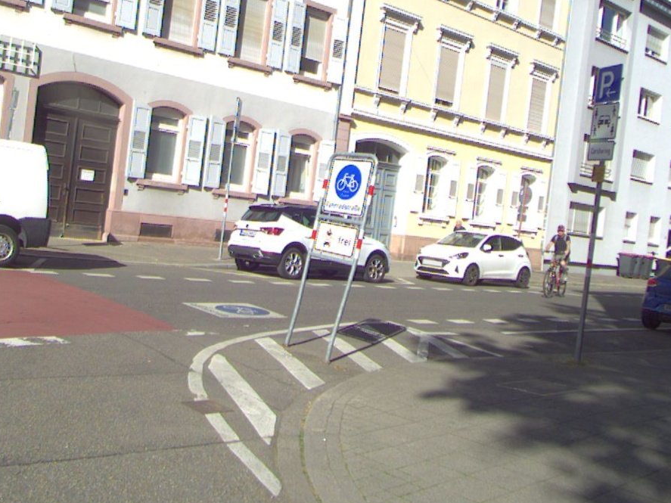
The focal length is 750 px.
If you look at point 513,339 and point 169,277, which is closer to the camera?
point 513,339

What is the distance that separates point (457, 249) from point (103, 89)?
33.3ft

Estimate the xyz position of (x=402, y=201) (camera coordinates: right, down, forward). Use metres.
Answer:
(2.18, -1.64, 25.37)

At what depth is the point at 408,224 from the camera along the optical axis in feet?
84.2

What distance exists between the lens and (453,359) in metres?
9.43

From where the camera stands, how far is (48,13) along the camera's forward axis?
641 inches

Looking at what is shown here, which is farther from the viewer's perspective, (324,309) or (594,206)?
(594,206)

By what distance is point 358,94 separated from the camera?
76.5 feet

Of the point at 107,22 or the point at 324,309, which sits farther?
the point at 107,22

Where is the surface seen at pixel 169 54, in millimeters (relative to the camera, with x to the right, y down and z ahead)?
(-4254, -4853, 18594)

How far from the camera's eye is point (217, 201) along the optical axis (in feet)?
66.2

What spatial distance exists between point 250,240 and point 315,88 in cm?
781

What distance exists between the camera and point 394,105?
24.5 m

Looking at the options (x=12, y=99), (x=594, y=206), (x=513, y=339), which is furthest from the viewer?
(x=594, y=206)

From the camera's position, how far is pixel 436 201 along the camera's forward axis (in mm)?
26983

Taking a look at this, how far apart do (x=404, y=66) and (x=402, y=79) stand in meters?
0.46

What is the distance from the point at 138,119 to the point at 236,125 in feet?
10.5

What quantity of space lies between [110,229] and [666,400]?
1386 centimetres

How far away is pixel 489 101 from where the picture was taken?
27893 millimetres

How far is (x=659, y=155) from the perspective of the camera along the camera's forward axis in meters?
37.0

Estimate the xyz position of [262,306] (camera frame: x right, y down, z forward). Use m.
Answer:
(-1.09, 0.79, 11.14)

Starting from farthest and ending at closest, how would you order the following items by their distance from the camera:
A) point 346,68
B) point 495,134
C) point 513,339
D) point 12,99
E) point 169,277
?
1. point 495,134
2. point 346,68
3. point 12,99
4. point 169,277
5. point 513,339

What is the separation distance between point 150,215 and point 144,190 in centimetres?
65
